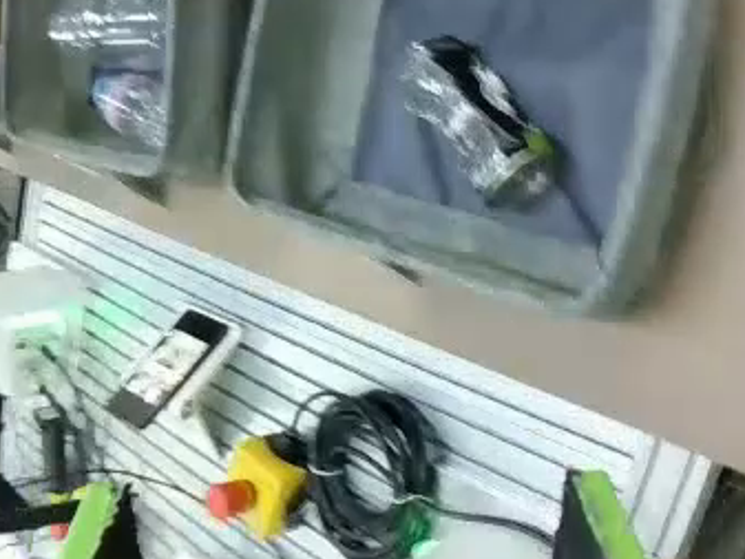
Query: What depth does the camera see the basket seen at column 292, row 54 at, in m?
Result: about 0.553 m
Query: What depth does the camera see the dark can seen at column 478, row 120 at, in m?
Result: about 0.456 m
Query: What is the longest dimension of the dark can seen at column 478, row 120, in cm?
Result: about 12.1 cm
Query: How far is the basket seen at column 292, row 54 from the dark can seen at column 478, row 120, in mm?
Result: about 163 mm
